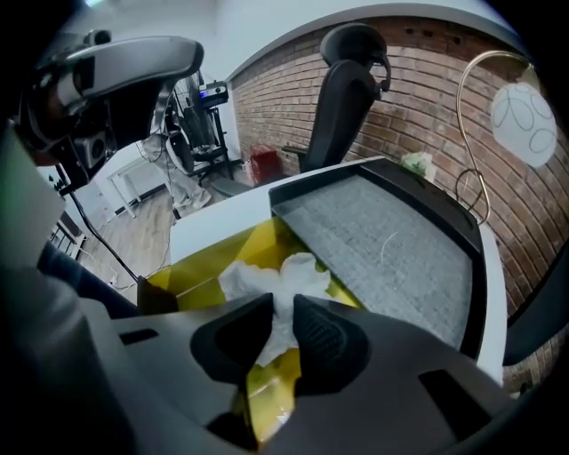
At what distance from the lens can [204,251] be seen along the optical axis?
11.7 cm

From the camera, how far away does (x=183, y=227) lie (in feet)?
0.63

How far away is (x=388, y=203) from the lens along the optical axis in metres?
0.13

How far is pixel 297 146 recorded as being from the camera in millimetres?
991

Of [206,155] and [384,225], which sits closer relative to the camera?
[384,225]

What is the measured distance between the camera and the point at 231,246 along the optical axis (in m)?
0.13

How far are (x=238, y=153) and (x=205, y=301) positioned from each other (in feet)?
8.78

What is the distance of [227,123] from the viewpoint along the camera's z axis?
1756mm

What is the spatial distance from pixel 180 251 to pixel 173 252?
0.01 m

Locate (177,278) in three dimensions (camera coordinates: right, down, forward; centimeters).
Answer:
(-11.1, 5.1, 11.1)

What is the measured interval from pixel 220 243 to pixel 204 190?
1.80 meters

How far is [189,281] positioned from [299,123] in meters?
1.14

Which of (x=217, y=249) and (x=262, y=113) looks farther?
(x=262, y=113)

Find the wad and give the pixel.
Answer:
(276, 276)

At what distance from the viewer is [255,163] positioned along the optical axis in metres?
1.26

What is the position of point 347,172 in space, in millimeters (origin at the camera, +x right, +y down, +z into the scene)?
(82, -76, 164)

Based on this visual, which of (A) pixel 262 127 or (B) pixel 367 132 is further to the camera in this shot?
(A) pixel 262 127

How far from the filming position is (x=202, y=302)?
0.401ft
